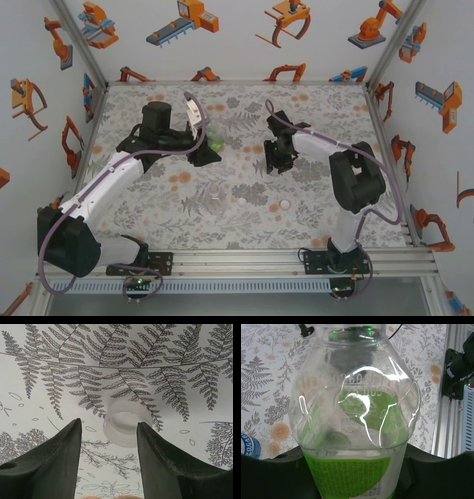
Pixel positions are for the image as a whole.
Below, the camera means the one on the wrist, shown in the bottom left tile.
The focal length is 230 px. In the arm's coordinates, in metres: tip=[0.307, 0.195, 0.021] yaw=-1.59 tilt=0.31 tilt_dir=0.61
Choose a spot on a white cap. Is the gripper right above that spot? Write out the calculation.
White cap: at (124, 422)
Going straight down, the gripper lands at: (111, 415)
Error right in the image ≈ 0.009 m
Error up in the image ≈ -0.005 m
Image right, in the arm's axes = (cos(yaw), sin(yaw)) = (cos(-1.59), sin(-1.59)) = (-0.019, -1.000)
Image up, in the arm's axes = (-sin(yaw), cos(yaw)) = (1.000, -0.019)
Move = error right × image right + error up × image up = 0.009 × (-0.019, -1.000) + (-0.005) × (1.000, -0.019) = (-0.005, -0.009) m
New position = tip + move = (0.307, 0.195) + (-0.005, -0.009) = (0.302, 0.186) m
Length of the move = √((-0.005)² + (-0.009)²) = 0.010 m
Lined up (within 0.02 m)? 0.010 < 0.02, so yes
